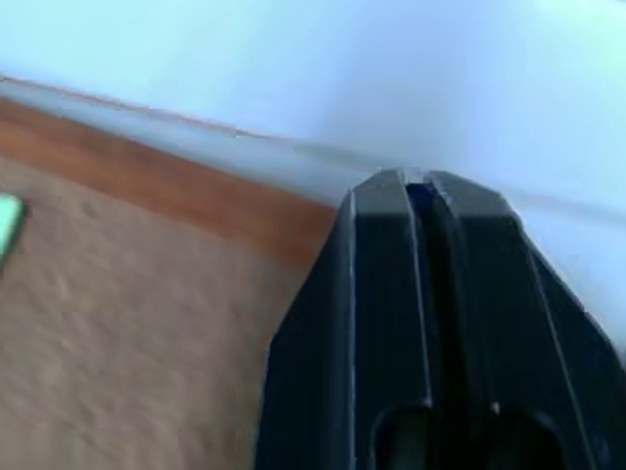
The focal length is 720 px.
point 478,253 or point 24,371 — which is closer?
point 478,253

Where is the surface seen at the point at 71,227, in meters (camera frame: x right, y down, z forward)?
(-0.065, -0.002, 0.197)

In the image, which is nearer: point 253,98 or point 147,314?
point 147,314

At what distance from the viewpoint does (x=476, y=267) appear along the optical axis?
0.07m

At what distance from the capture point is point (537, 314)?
0.218ft

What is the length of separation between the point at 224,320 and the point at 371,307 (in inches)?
4.50

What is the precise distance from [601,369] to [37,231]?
0.549 feet

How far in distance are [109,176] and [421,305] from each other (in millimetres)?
154

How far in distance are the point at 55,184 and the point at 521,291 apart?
0.543ft

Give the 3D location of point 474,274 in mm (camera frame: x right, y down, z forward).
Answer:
(16, 4, 70)

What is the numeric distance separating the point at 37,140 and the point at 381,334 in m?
0.18

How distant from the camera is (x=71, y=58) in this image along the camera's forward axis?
0.24 metres

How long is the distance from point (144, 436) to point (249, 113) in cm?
9.9

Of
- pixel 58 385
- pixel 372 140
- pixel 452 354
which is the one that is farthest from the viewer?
pixel 372 140

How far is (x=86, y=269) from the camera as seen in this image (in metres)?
0.19

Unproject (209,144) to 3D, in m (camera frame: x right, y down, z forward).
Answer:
(-0.030, -0.027, 0.213)

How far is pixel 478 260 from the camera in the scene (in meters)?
0.07

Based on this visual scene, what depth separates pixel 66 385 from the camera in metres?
0.17

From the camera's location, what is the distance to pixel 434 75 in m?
0.22

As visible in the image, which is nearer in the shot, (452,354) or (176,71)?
(452,354)

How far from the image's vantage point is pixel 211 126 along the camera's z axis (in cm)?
21.7

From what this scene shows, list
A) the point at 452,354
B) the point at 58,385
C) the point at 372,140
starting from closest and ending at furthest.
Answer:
the point at 452,354 < the point at 58,385 < the point at 372,140

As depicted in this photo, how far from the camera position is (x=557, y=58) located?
214mm
